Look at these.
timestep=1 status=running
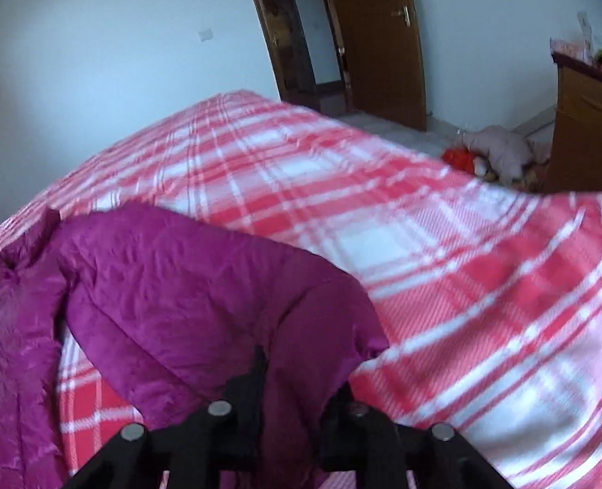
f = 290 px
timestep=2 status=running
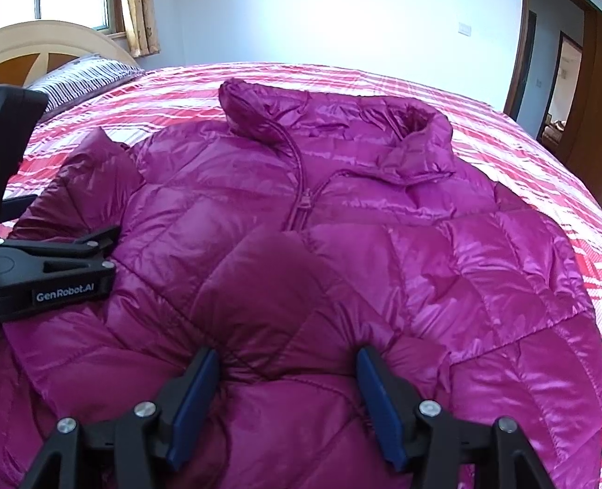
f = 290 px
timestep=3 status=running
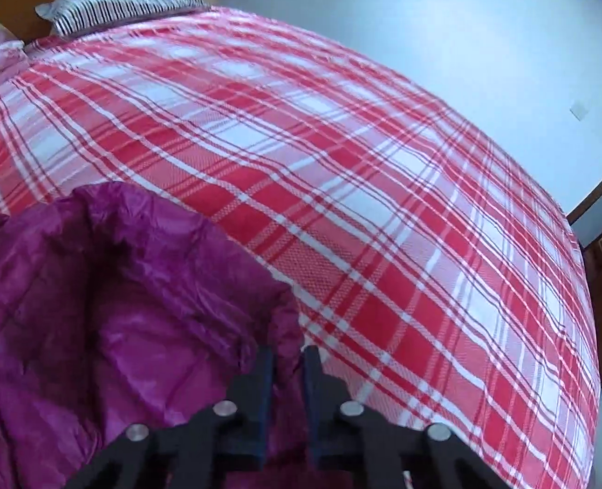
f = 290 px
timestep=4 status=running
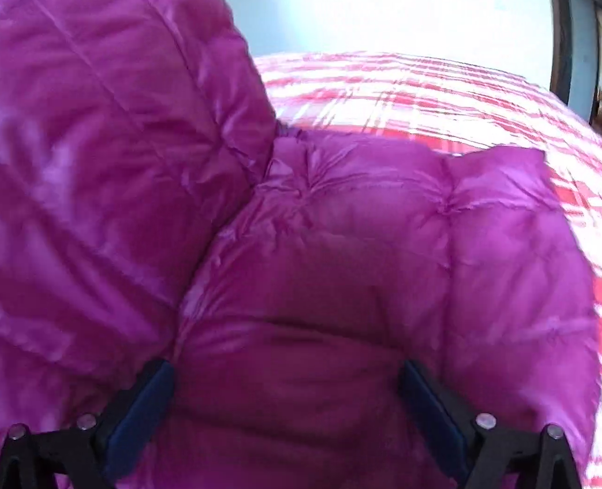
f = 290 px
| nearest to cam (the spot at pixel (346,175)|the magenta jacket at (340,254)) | magenta jacket at (340,254) |
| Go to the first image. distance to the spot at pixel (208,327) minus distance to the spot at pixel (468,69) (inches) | -44.4 |
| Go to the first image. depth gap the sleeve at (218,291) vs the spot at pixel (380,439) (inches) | 4.7 |
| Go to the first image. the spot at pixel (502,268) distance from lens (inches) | 6.3 |
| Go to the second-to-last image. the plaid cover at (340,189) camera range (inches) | 11.2 |
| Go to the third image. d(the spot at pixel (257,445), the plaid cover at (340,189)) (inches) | 9.9 |
